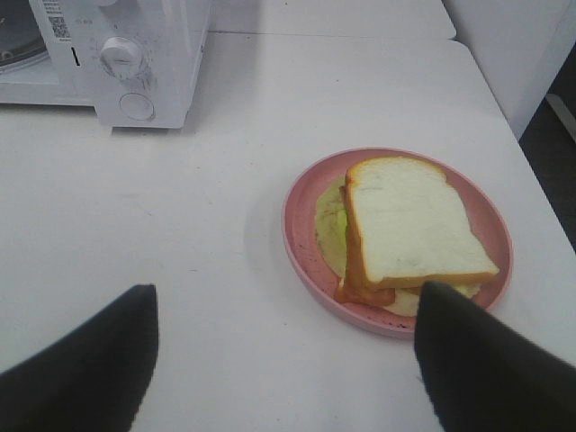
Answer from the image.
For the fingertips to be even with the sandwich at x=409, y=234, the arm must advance 24.0cm.
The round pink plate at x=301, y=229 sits 43.0cm from the camera.
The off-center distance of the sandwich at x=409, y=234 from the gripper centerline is 10.8cm right.
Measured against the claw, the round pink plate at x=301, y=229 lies right.
